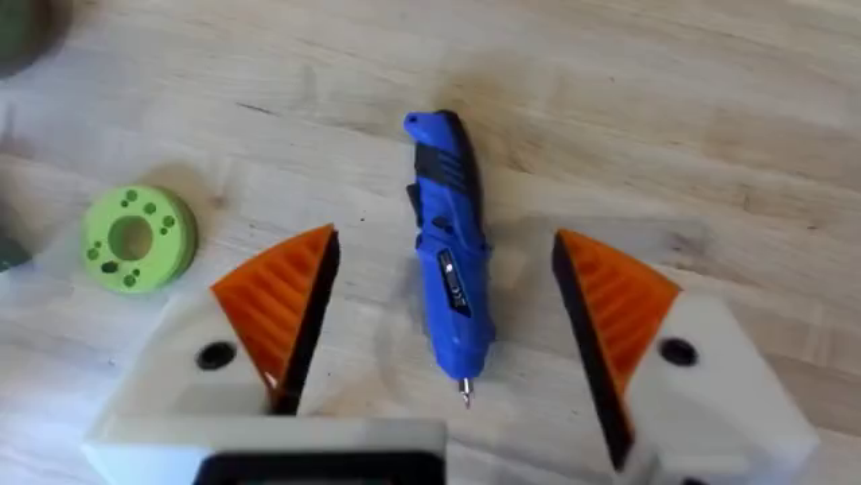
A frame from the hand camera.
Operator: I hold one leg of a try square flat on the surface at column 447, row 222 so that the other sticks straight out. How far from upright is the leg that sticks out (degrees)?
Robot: 6
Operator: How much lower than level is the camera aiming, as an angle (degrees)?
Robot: 86
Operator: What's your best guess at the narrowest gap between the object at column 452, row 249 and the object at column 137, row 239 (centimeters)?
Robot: 17.8
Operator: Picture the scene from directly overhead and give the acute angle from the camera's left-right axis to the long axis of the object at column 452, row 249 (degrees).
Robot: 84
